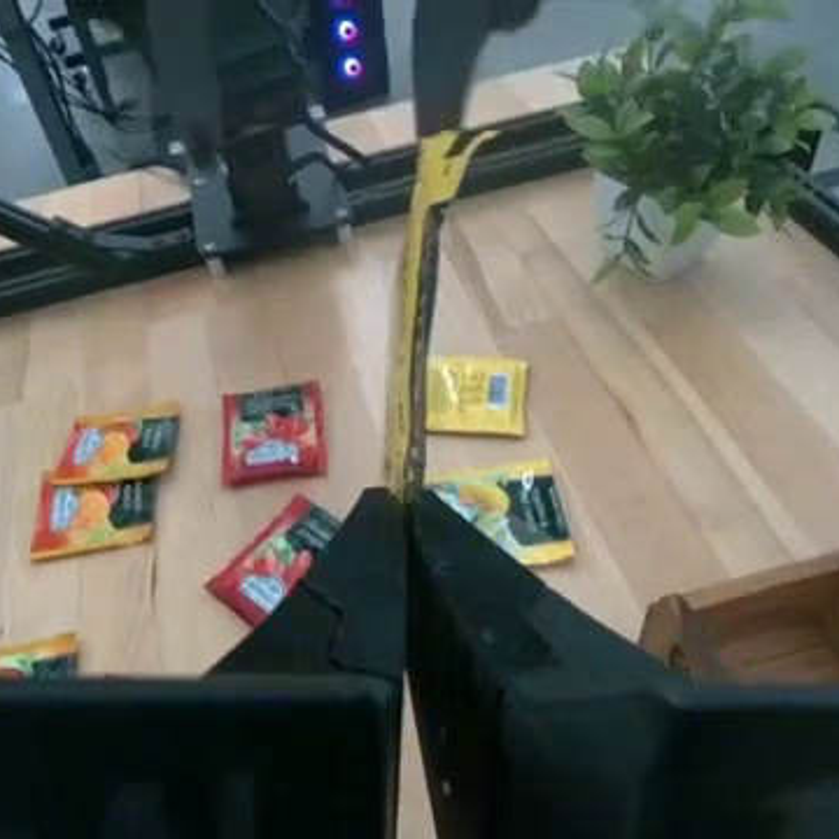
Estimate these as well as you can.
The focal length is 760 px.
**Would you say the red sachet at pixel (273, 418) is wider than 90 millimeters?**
No

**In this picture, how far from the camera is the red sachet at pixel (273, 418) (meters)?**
Approx. 0.484 meters

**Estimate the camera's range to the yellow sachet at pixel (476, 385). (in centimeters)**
Approx. 47.6 centimeters

